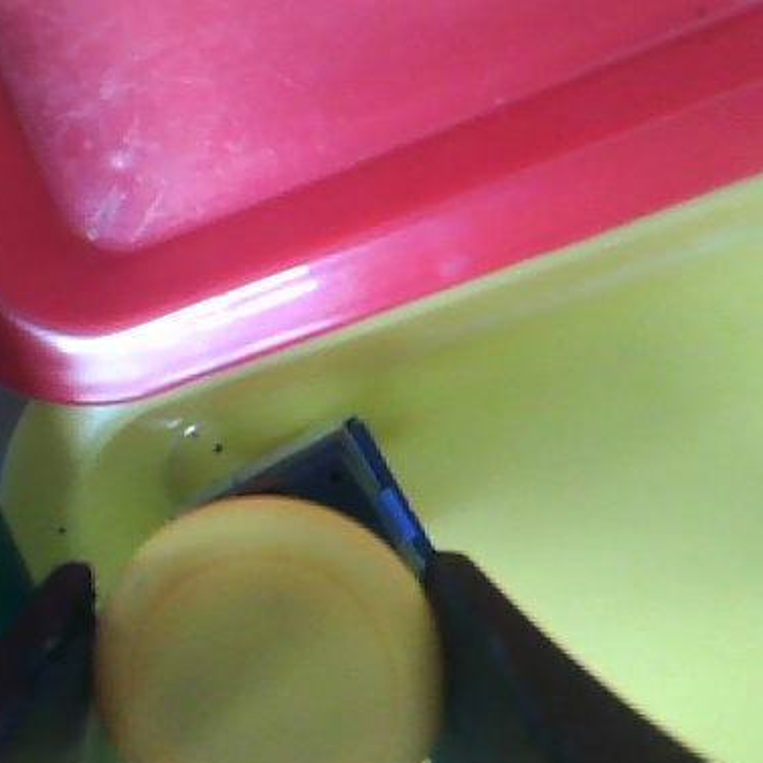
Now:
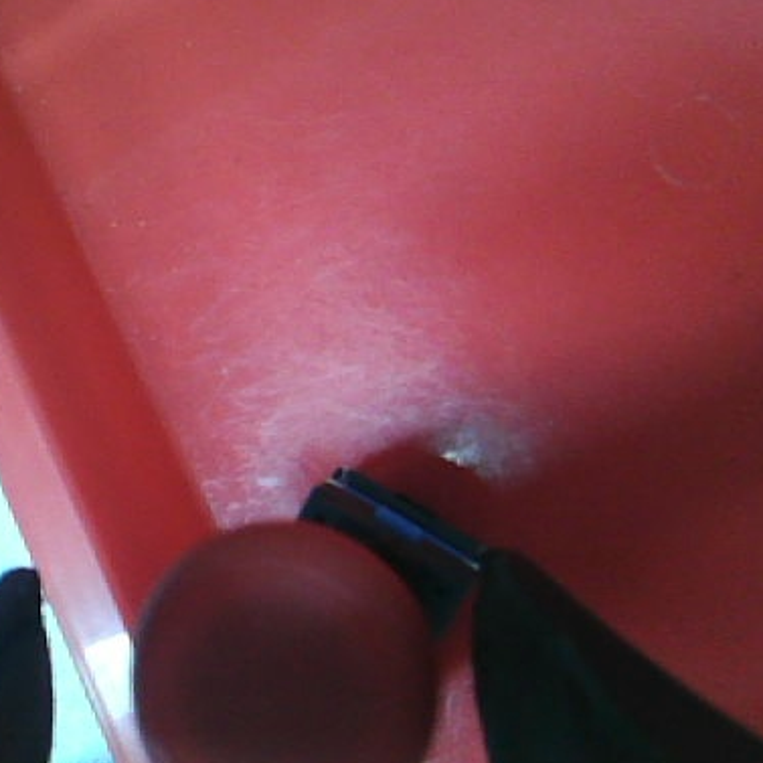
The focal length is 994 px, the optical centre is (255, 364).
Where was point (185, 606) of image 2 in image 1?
moved
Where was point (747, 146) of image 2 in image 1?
out of view
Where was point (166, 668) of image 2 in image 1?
moved
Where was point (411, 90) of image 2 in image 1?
out of view
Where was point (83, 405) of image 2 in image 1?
out of view
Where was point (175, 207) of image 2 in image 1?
out of view
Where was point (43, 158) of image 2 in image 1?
out of view
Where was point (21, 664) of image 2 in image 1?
on the gripper
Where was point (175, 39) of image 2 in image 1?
out of view
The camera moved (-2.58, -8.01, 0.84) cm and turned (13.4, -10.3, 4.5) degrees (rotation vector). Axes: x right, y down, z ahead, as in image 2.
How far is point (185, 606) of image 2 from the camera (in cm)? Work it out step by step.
Match in image 1: it moved, so can't triangulate
Depth by eye ~ 11.9 cm
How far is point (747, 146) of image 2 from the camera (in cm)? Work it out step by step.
Match in image 1: out of view, so can't triangulate
Depth by eye ~ 17.5 cm
